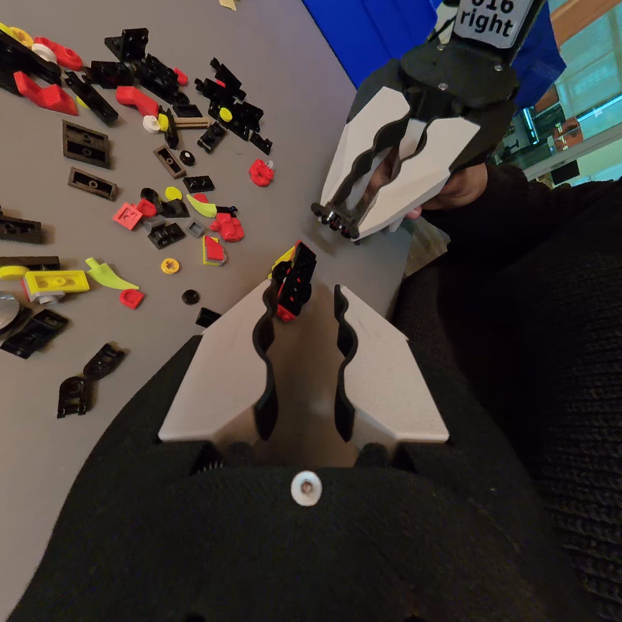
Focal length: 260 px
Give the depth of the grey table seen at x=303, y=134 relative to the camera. 238 mm
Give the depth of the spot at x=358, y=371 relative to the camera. 81 mm
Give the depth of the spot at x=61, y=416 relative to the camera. 92 mm
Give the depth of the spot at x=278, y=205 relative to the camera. 197 mm
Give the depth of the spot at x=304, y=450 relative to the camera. 162 mm
